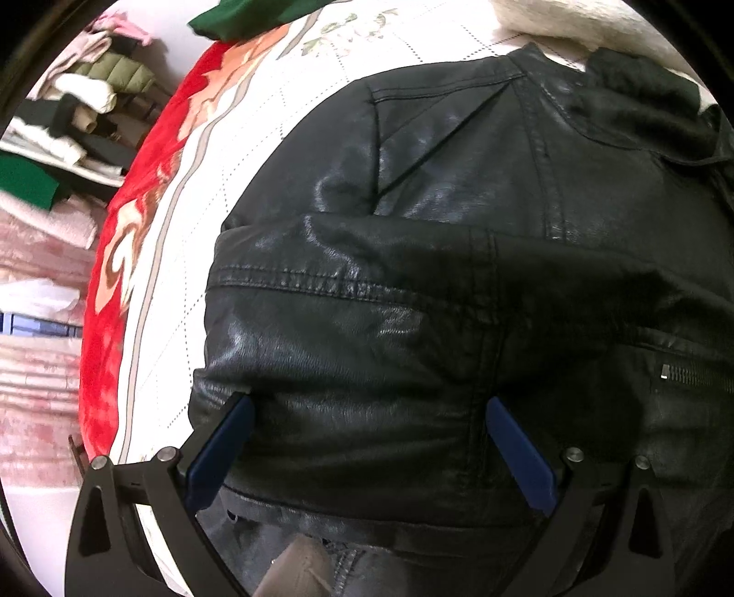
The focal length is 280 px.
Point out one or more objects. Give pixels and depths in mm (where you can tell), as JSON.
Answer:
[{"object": "grey-white fleecy garment", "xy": [573, 23]}, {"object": "green cloth", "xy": [247, 14]}, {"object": "black leather jacket", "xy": [413, 275], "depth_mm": 102}, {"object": "white quilted bedspread", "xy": [220, 193], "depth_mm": 209}]

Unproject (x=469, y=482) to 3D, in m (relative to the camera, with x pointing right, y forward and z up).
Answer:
(0.043, 0.093, -0.069)

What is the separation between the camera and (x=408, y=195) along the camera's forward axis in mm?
142

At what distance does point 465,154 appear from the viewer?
0.130m

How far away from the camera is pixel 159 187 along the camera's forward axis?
27.4 cm

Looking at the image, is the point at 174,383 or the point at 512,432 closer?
the point at 512,432

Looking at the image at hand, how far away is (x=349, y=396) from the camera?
104mm

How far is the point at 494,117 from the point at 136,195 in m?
0.474

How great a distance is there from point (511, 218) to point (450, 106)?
0.081 m

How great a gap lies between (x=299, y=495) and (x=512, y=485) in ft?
0.294

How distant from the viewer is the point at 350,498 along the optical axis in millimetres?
99

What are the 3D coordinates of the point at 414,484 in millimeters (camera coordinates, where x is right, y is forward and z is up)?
(21, 97, -68)

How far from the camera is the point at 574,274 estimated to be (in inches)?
3.51

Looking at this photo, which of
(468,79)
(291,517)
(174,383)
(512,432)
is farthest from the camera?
(174,383)

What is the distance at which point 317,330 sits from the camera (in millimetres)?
105

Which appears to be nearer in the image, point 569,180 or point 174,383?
point 569,180

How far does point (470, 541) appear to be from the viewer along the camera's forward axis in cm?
8.5
